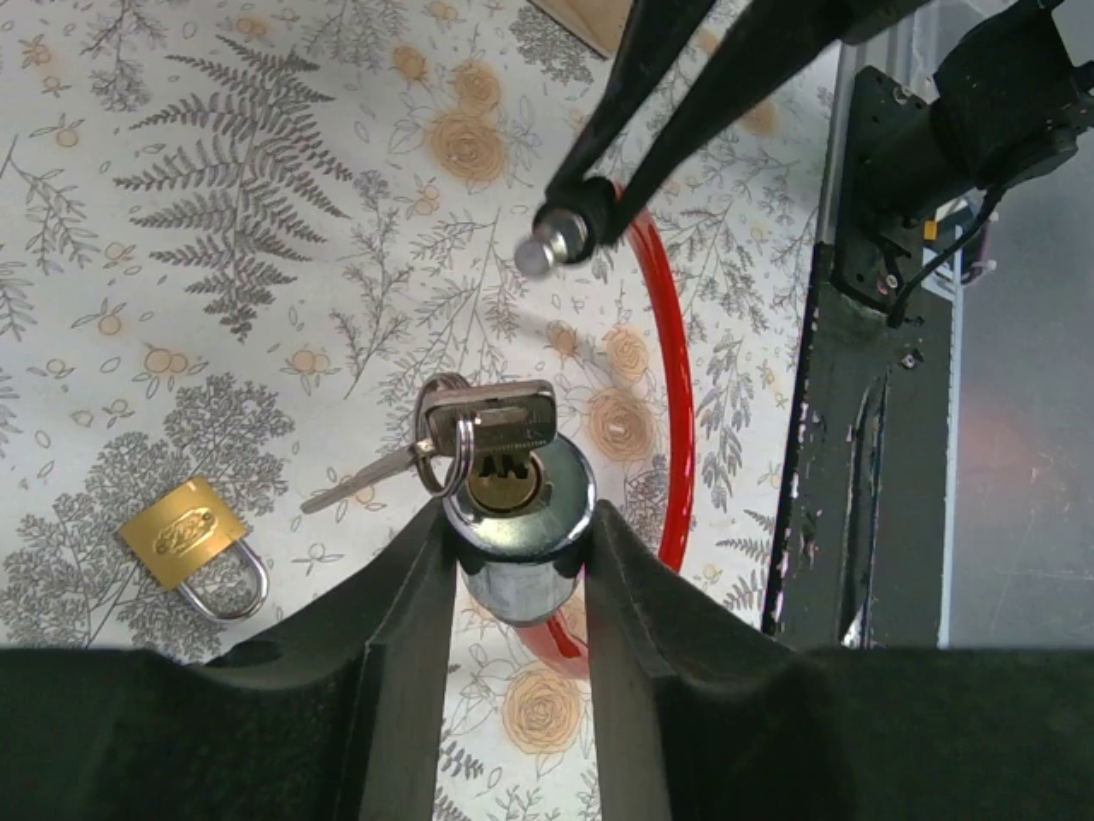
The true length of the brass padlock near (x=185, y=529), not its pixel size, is 5.8 cm.
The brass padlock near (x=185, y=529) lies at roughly 28.7 cm from the camera.
